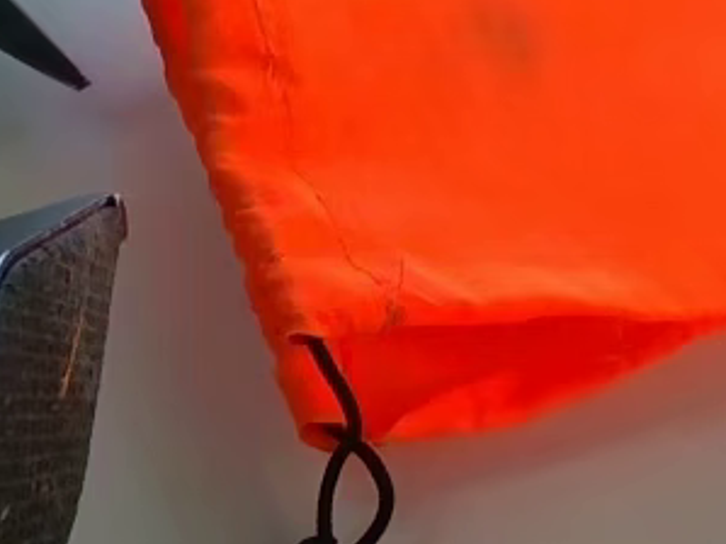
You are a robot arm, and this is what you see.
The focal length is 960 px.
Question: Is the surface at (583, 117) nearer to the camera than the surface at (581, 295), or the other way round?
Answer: The surface at (581, 295) is nearer the lens.

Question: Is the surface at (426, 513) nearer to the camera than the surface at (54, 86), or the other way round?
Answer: The surface at (426, 513) is nearer the lens.

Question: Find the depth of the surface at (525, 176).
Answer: It's about 7.4 in away.

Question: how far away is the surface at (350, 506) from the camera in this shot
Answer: The camera is 6.5 in from the surface at (350, 506).

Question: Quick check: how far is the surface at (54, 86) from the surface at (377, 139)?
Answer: My estimate is 3.4 in.

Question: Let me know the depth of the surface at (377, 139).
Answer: It's 7.3 in away.

